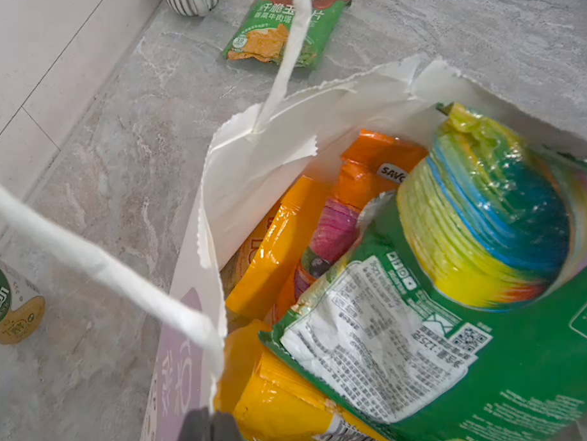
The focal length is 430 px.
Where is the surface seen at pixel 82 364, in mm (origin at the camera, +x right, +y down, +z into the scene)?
(-215, 137, 411)

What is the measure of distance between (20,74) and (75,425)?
0.40 meters

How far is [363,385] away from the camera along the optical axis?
22.4cm

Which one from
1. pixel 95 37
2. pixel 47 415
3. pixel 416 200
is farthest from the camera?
pixel 95 37

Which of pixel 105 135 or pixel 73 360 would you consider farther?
pixel 105 135

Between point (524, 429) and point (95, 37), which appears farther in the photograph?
point (95, 37)

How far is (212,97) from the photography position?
21.78 inches

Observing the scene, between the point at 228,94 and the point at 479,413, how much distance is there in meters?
0.44

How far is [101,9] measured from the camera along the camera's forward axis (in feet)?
1.90

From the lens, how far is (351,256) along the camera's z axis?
20.2 centimetres

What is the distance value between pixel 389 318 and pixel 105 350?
1.057 feet

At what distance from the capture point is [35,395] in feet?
1.32

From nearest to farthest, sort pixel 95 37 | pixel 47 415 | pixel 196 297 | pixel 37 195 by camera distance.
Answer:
pixel 196 297, pixel 47 415, pixel 37 195, pixel 95 37

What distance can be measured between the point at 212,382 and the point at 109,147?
51.0 cm

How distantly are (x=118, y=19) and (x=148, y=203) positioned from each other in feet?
1.06

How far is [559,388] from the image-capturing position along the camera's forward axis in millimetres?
213

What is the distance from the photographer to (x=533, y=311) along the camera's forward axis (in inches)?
7.77

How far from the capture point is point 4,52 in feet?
1.49

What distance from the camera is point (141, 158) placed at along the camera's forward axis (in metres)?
0.52

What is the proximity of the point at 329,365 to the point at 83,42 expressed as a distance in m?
0.56

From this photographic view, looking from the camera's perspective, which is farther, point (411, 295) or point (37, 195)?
point (37, 195)

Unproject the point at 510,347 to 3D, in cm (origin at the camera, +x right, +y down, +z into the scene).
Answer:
(8.6, 4.8, 20.7)

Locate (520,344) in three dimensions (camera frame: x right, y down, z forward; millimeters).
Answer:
(90, 46, 206)
